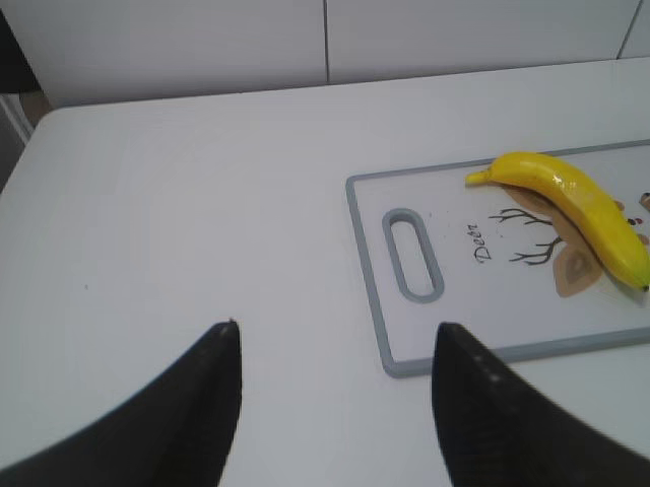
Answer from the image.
From where this photo was taken, how far away is point (24, 418)?
It's 0.386 meters away.
How far away does point (196, 418) sit from the point where this was shot?
I'd estimate 0.085 meters.
distance camera point (124, 36)
Estimated at 0.632 meters.
Point (623, 88) nearer to the lens than point (369, 465)? Return a boolean.
False
